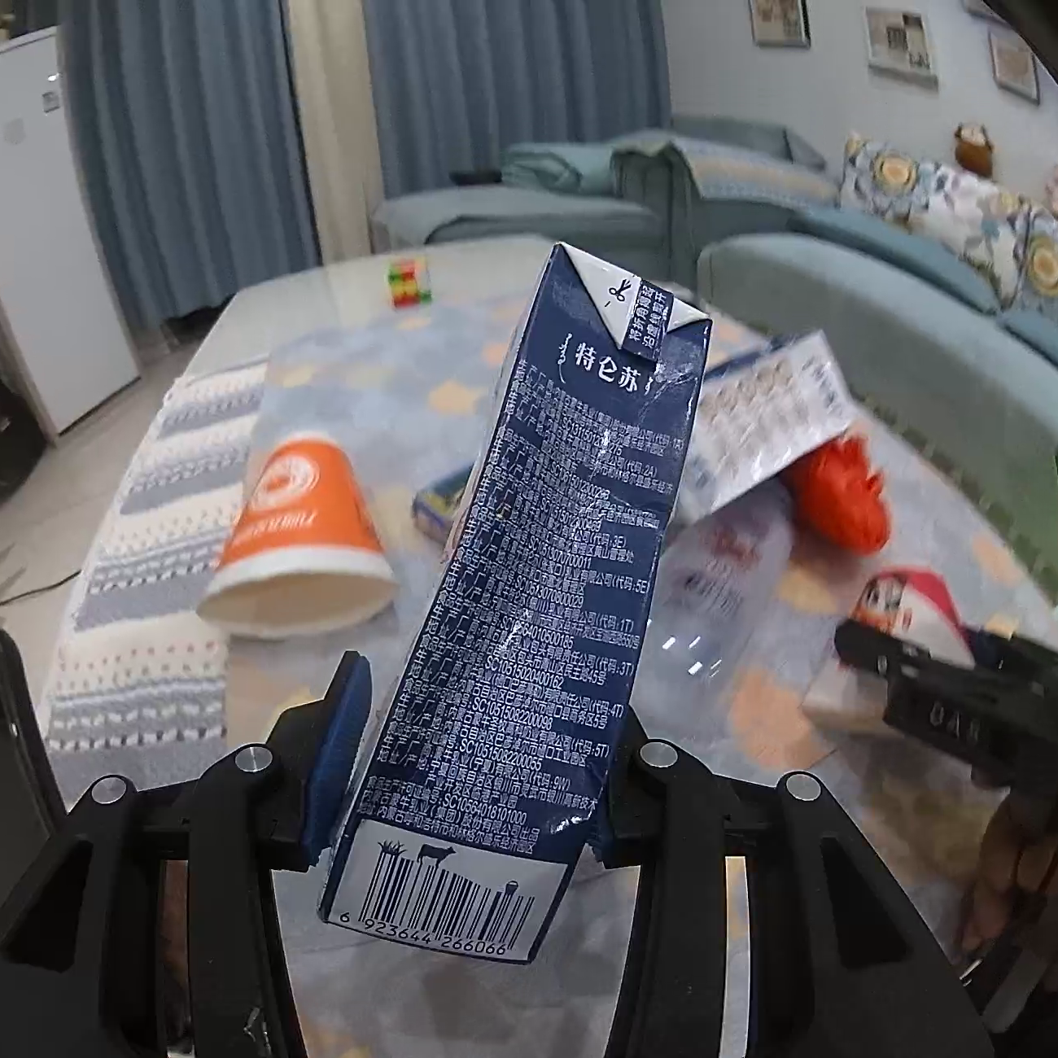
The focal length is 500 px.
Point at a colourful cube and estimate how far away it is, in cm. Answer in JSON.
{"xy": [408, 283], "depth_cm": 64.0}
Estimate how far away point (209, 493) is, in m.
0.35
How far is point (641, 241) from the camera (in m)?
1.19
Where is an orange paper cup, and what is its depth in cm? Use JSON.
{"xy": [304, 530], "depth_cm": 23.2}
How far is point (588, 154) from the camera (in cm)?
124.6
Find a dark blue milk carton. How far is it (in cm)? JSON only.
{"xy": [540, 587], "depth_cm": 8.5}
